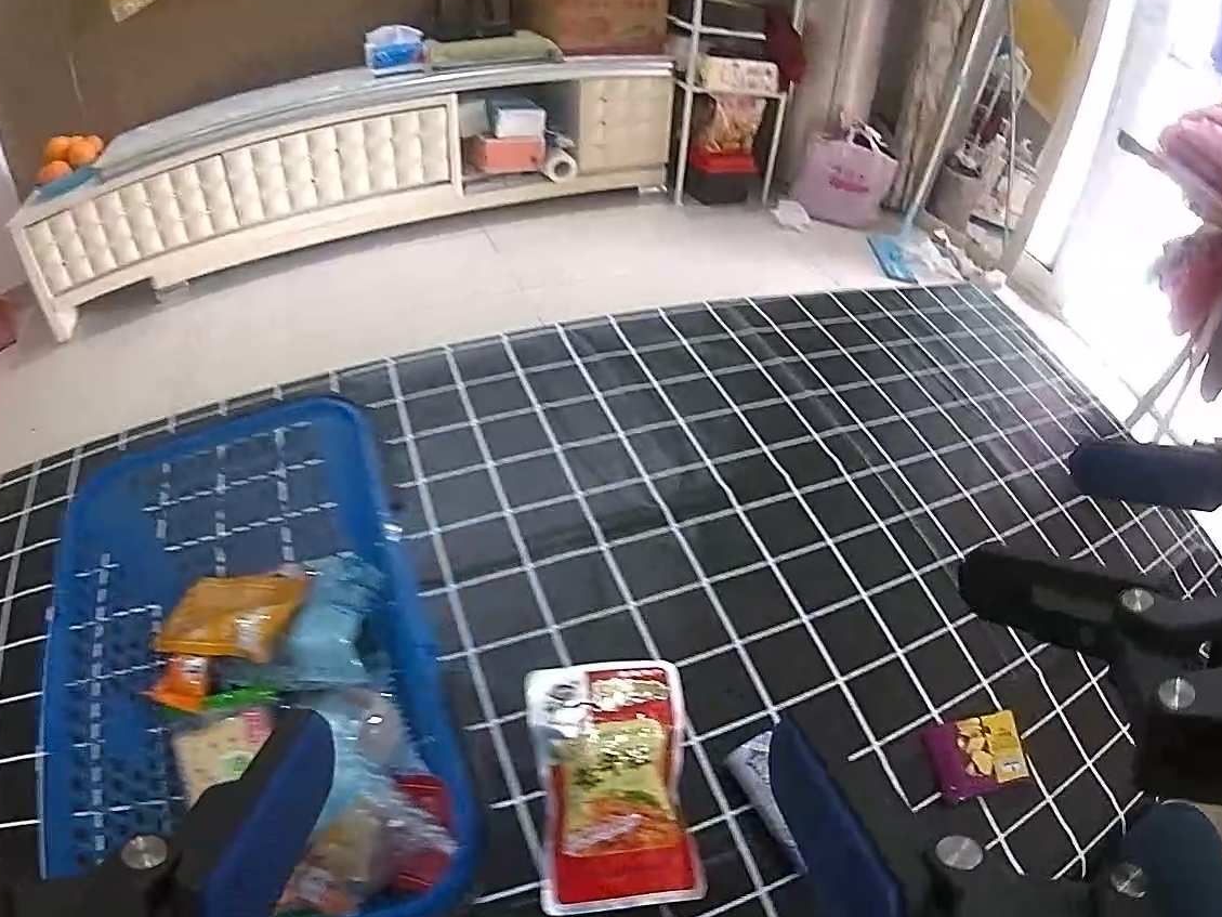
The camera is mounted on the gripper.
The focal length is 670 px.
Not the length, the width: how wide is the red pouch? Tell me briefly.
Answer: 2.7 inches, roughly.
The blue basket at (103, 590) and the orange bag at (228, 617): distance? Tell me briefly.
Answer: About 2.9 inches, straight-line.
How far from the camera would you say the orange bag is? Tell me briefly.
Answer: The orange bag sits about 13.0 inches away.
